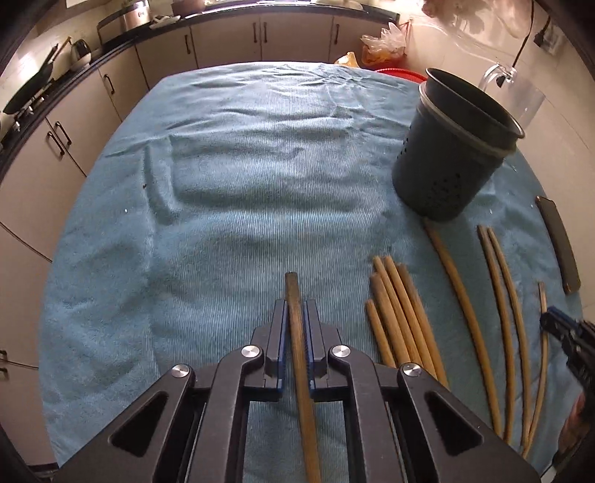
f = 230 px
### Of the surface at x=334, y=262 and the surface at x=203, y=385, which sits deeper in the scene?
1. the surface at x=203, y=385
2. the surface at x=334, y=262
2.

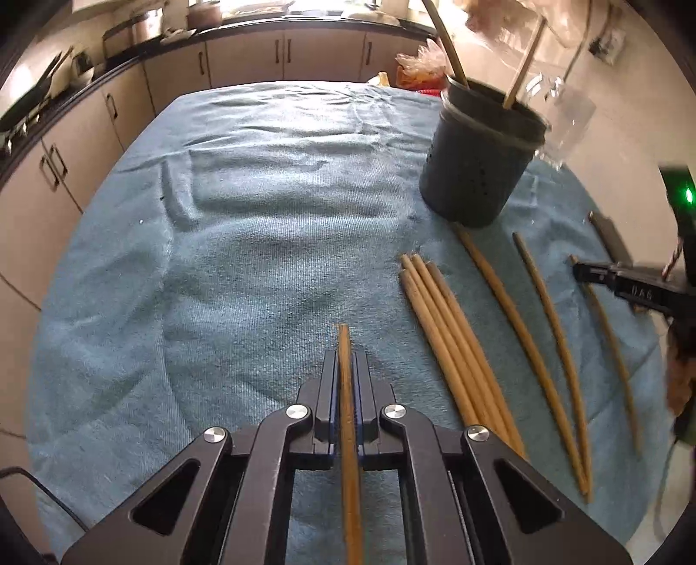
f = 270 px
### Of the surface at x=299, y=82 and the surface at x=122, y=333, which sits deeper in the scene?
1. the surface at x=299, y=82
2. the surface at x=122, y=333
1.

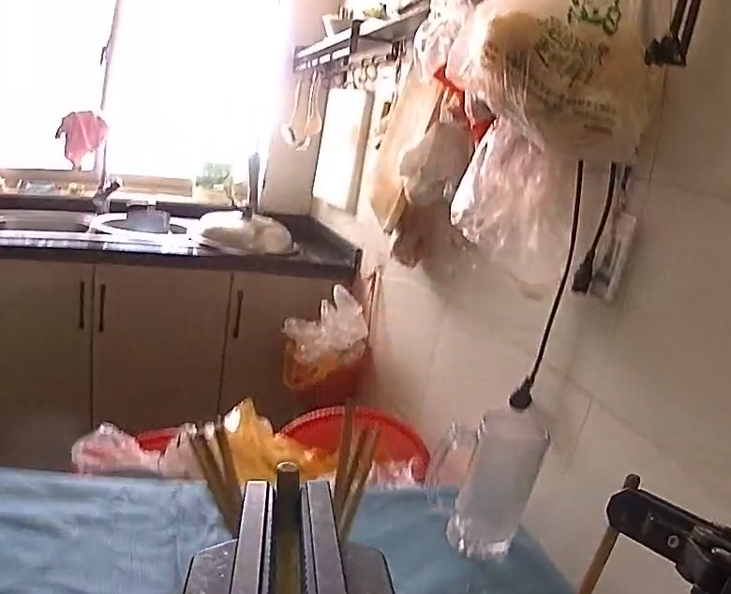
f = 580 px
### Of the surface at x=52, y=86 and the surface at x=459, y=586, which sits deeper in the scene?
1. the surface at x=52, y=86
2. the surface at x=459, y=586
1.

